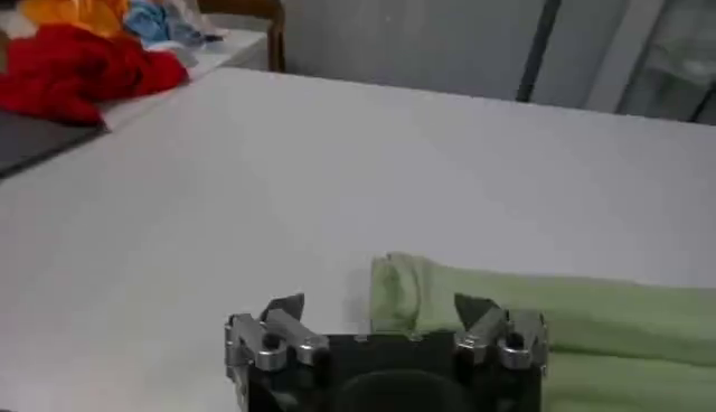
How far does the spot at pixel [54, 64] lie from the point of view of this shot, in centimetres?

47.9 centimetres

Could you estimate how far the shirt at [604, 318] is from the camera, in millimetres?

282 millimetres

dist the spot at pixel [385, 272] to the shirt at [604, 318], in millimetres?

172 millimetres

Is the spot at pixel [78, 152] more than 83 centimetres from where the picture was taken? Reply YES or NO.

NO

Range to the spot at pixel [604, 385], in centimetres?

23.8 centimetres

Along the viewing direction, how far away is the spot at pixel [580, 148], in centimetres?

51.1 centimetres

